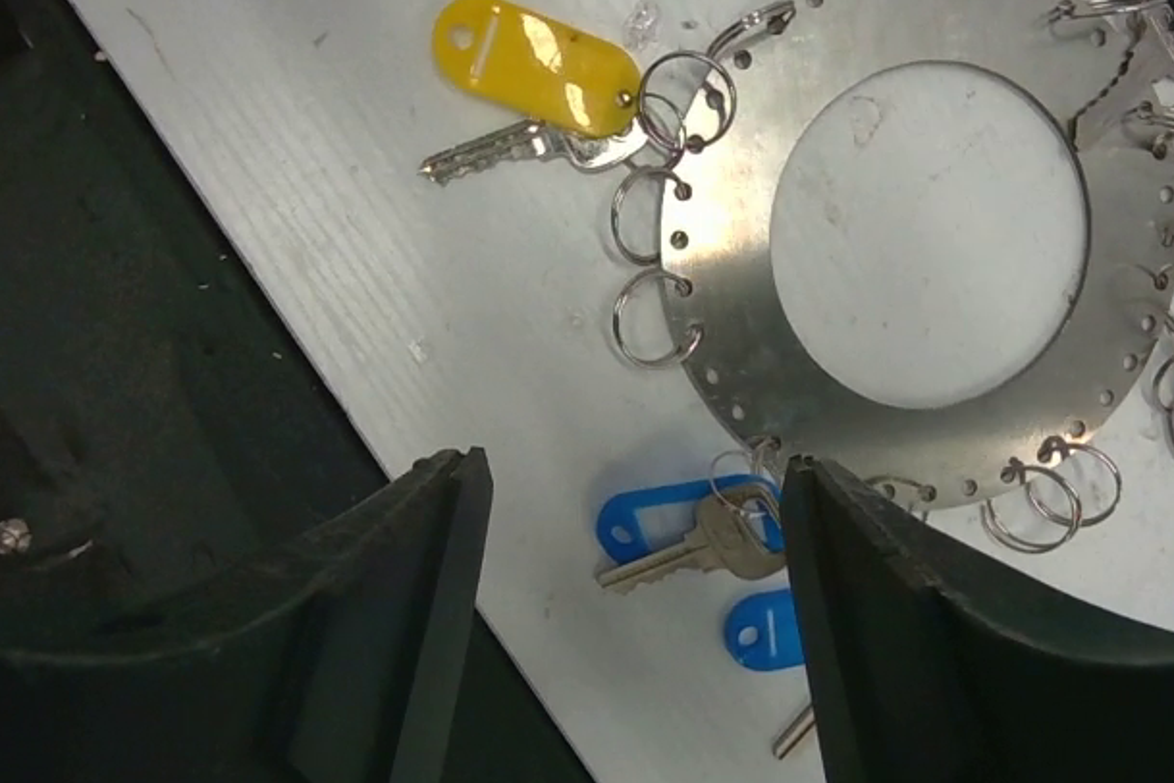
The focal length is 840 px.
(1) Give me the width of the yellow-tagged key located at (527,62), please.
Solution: That'd be about 2.2 centimeters.
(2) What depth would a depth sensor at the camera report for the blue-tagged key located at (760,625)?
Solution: It's roughly 21.9 centimeters from the lens.
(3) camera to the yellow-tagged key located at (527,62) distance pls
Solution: Maybe 19.1 centimeters.
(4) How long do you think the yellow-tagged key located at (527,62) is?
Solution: I'd say 4.8 centimeters.
